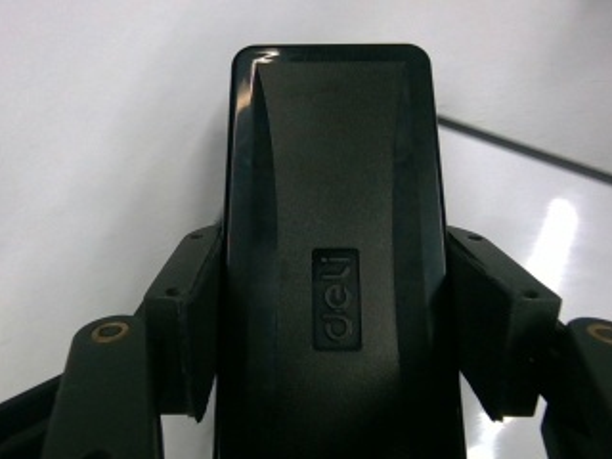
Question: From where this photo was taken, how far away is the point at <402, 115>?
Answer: About 8.9 cm

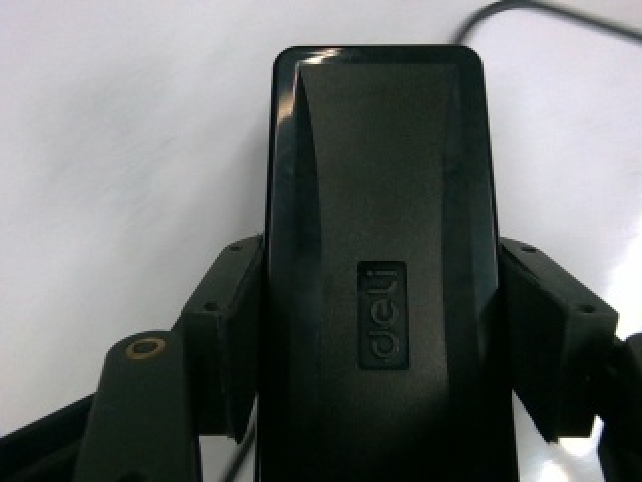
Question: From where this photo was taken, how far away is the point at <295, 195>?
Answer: About 8.6 cm

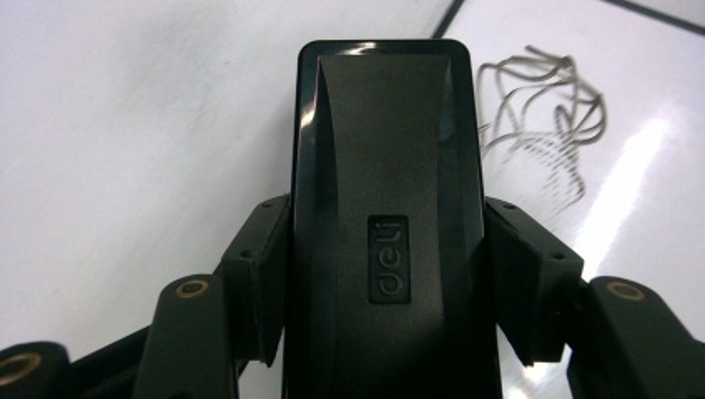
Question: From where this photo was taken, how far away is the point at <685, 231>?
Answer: About 11.5 cm

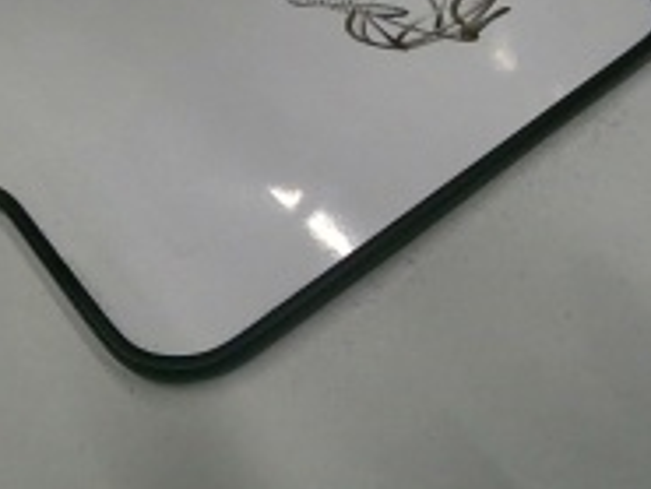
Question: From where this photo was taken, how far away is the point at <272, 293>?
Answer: About 15.5 cm

